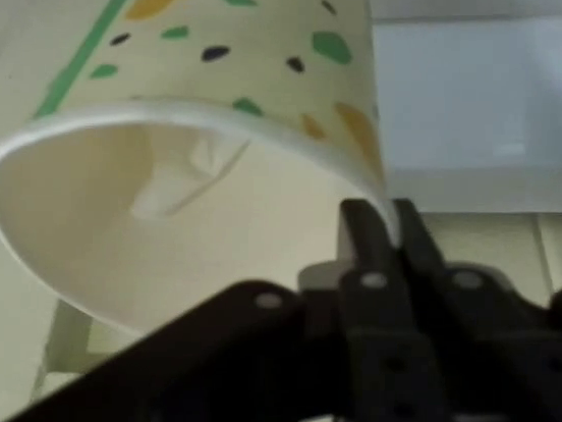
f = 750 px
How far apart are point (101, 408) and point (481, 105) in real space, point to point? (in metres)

0.275 m

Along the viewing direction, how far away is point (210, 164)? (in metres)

0.215 m

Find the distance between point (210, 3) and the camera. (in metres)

0.164 m

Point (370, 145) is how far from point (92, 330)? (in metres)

0.249 m

